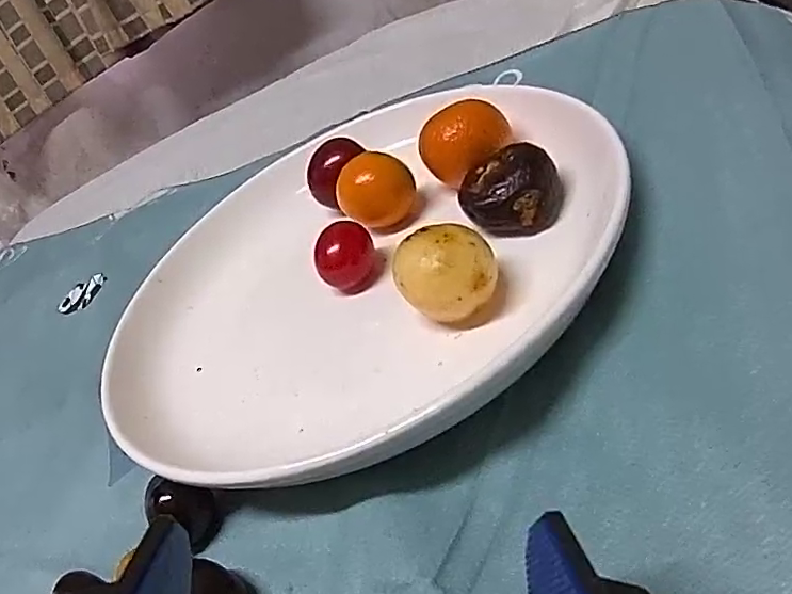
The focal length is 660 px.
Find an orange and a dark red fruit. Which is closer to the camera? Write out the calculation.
Orange: pixel (463, 132), depth ≈ 29.2 cm
Dark red fruit: pixel (332, 156), depth ≈ 33.7 cm
Compare the depths: 29.2 < 33.7
Closer: orange
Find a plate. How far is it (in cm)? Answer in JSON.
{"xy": [243, 372], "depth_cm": 29.7}
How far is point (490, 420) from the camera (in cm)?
21.5
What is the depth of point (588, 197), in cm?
25.1
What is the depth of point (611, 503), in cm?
17.0
